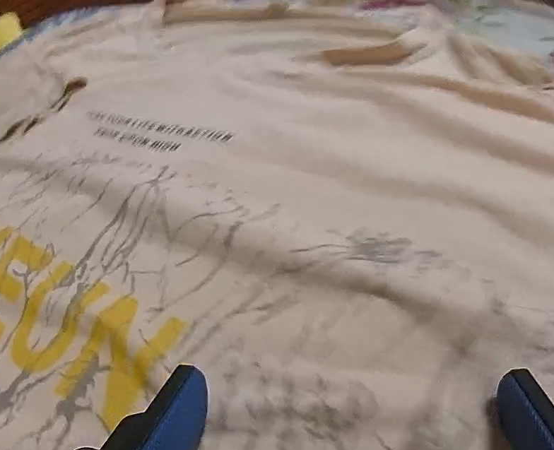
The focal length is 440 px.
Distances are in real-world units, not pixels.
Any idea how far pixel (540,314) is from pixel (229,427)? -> approximately 10.3 centimeters
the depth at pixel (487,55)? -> approximately 23.2 centimeters
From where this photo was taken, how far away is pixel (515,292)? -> approximately 12.7 centimeters
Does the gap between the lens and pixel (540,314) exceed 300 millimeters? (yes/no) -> no
